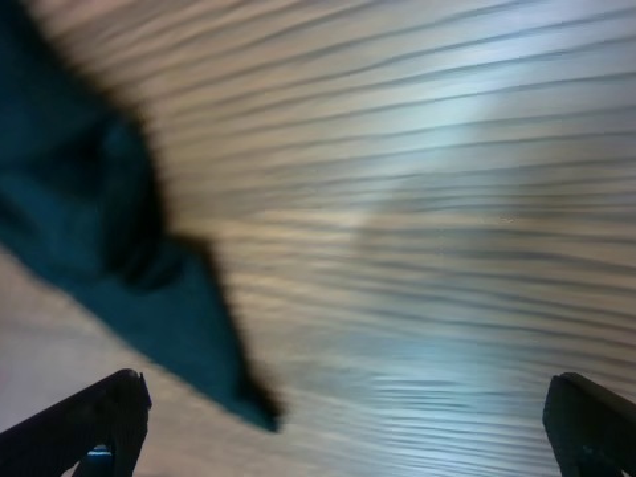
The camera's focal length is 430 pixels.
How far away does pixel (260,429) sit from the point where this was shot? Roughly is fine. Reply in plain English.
It's about 9 inches away.
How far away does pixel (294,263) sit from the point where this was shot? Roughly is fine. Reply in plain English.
It's about 8 inches away.
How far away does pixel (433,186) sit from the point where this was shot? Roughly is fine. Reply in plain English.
It's about 6 inches away.
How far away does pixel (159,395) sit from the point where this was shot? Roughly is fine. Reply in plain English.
It's about 10 inches away.
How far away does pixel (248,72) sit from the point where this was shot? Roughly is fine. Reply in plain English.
It's about 7 inches away.
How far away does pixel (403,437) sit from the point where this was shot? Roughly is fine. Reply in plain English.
It's about 8 inches away.
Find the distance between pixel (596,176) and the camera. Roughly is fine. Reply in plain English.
Estimated at 6 inches.
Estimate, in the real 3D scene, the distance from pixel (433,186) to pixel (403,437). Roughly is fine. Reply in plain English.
About 5 inches.
